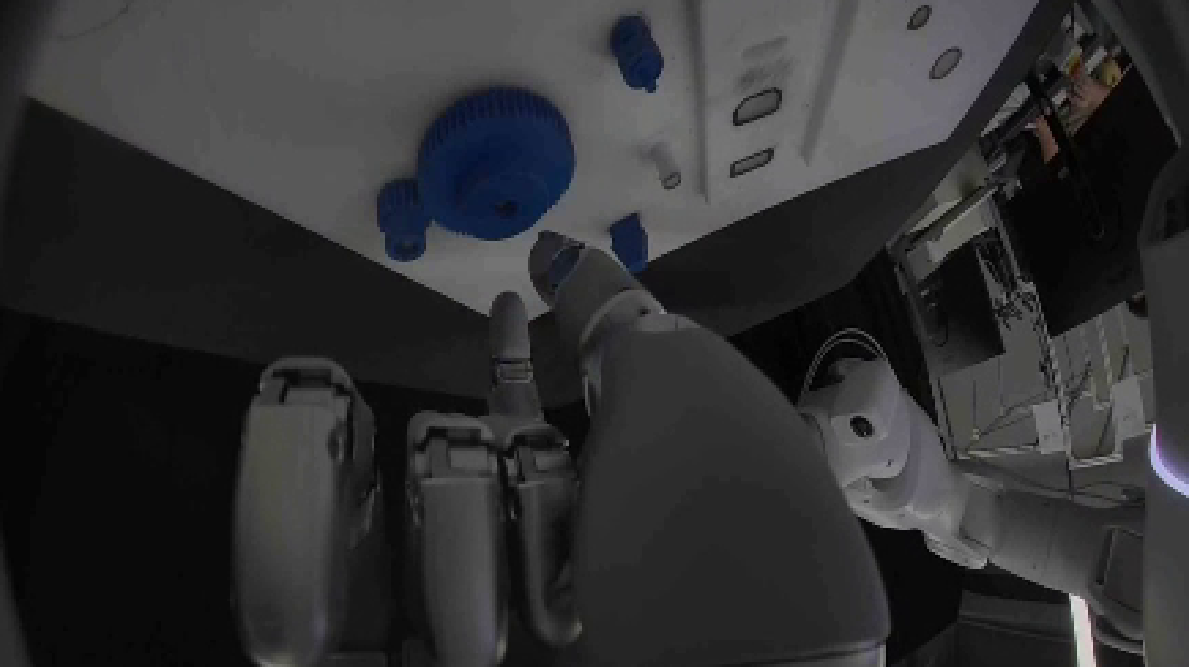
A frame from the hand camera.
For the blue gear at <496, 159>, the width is 55 millimetres.
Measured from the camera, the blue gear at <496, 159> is 117 millimetres away.
